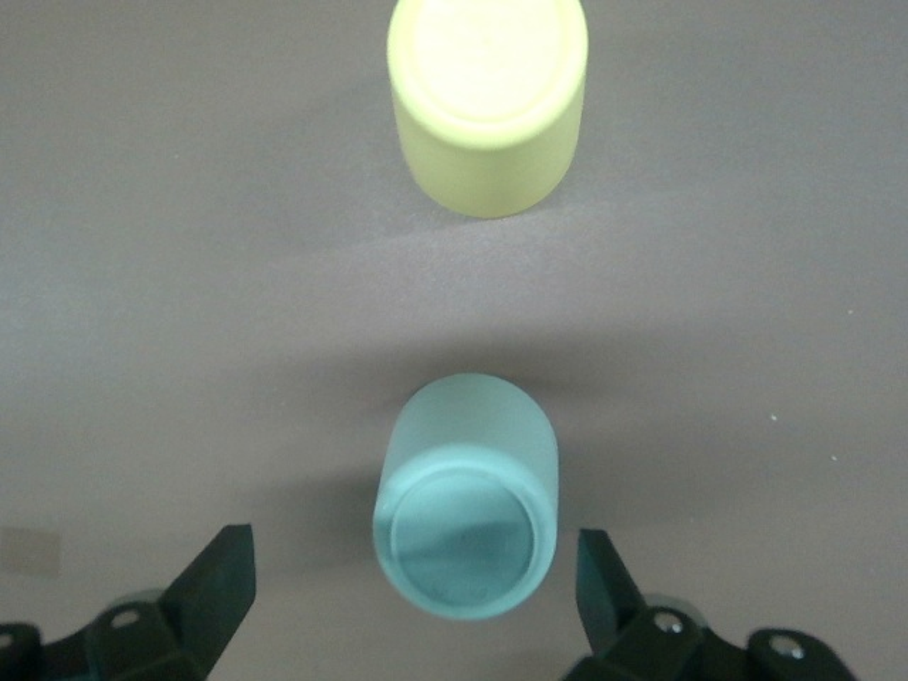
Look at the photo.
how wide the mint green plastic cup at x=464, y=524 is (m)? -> 0.055 metres
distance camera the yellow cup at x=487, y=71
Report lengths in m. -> 0.150 metres
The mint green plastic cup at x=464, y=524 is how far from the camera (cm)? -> 16.3 centimetres
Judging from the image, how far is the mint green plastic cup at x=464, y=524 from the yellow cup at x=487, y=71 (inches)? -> 5.1 inches
